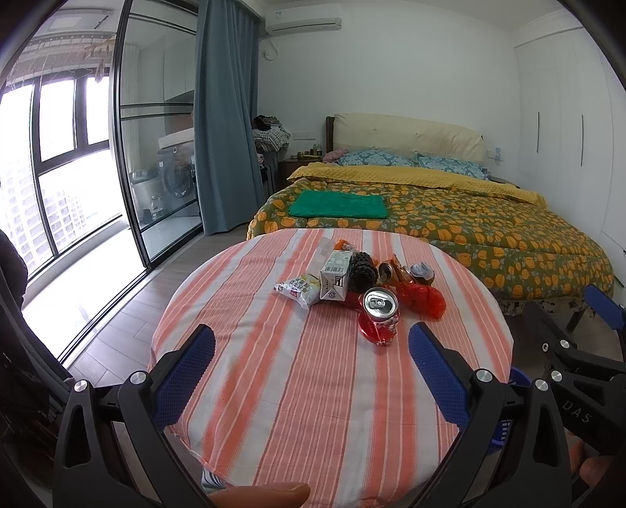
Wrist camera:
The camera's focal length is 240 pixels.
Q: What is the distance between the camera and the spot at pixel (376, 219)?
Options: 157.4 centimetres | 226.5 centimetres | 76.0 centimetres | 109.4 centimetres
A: 76.0 centimetres
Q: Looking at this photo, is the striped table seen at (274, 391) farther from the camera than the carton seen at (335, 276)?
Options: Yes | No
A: No
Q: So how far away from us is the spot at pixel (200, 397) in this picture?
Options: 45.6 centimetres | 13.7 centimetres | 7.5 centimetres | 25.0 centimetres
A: 25.0 centimetres
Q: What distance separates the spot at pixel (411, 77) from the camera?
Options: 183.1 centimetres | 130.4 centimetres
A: 183.1 centimetres
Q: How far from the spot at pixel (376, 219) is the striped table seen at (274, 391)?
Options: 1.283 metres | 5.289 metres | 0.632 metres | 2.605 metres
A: 0.632 metres
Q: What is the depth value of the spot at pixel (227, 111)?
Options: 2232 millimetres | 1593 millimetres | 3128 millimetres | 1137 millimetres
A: 1593 millimetres
